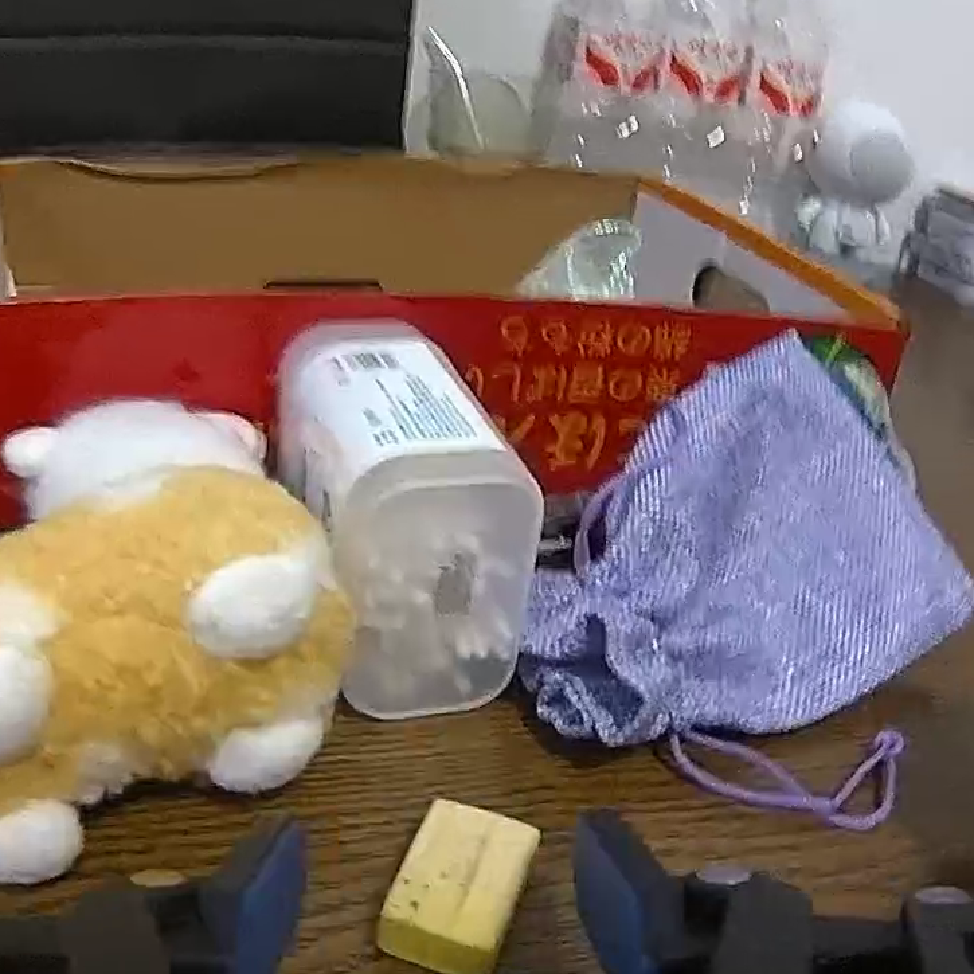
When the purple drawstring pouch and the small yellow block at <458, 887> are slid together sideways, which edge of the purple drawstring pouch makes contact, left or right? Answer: Left
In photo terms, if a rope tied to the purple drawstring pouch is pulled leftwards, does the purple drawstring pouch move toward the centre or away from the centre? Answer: Toward the centre
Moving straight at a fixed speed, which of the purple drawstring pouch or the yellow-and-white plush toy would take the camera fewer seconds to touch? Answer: The yellow-and-white plush toy
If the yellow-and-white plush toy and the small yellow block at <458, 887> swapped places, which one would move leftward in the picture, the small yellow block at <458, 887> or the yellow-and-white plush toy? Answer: The small yellow block
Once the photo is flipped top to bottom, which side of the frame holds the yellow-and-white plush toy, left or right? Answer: Left
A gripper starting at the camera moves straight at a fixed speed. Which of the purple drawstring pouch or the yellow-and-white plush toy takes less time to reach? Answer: The yellow-and-white plush toy
